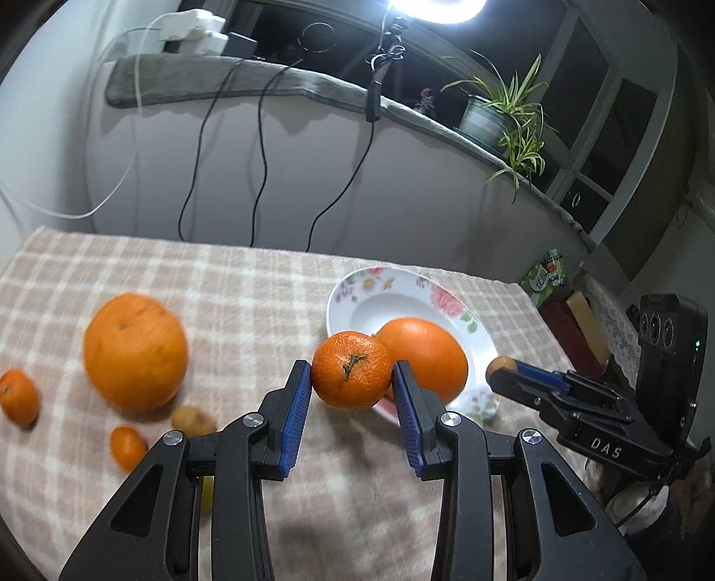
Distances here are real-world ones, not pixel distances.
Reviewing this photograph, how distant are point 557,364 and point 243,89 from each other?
2.066 ft

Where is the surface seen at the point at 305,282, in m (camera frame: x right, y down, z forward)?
(-0.047, -0.015, 0.272)

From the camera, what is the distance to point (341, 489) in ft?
0.473

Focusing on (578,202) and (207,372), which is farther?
(578,202)

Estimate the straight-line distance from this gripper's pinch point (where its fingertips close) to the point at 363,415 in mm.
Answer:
82

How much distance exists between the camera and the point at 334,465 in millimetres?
156

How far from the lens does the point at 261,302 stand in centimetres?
23.3

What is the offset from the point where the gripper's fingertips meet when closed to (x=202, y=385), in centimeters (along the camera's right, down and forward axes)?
(-10.1, 2.5, 2.9)

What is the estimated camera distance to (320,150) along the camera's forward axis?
389 mm

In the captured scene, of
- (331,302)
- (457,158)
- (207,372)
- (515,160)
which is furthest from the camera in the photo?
(457,158)

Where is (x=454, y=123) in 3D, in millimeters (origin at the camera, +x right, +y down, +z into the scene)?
(471, -803, 1023)

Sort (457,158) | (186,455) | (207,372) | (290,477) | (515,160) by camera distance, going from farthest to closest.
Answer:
(457,158) → (515,160) → (207,372) → (290,477) → (186,455)

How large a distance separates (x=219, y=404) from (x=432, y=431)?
14.3cm

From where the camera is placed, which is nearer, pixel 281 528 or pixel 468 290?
pixel 281 528

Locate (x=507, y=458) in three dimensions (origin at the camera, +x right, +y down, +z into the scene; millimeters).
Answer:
(46, 48, 61)

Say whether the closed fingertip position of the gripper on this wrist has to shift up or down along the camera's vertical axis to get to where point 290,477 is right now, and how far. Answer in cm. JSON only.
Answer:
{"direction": "down", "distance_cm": 7.7}

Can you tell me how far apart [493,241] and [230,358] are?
27.02 inches

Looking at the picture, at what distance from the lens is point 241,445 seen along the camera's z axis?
6.5cm

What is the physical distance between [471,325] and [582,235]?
90.0 centimetres

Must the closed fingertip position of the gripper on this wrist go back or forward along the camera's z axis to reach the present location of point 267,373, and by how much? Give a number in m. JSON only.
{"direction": "forward", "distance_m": 0.058}

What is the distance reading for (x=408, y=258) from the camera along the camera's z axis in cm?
61.9

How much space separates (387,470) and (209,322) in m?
0.174

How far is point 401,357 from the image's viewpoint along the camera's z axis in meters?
0.171

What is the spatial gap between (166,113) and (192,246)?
0.238 m

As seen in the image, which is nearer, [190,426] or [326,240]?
[190,426]

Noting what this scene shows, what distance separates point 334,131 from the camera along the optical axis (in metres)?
0.371

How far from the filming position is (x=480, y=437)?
0.068 meters
